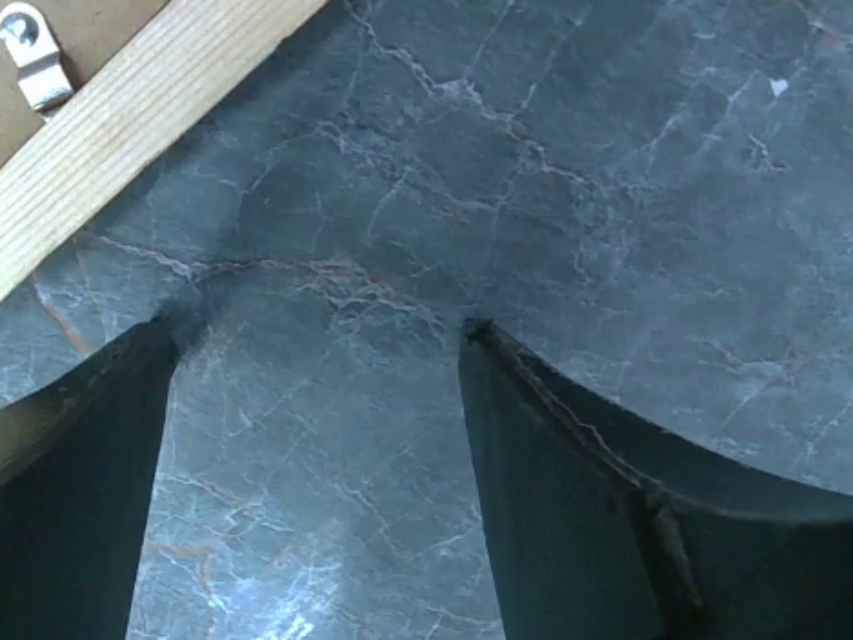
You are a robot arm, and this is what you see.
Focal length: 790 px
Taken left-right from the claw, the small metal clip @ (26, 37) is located 46 millimetres to the left.
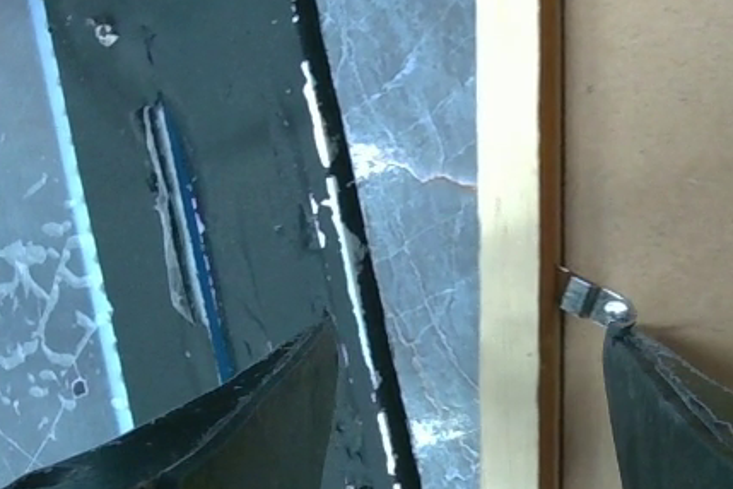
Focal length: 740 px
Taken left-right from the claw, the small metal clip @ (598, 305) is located 28 millimetres to the right.
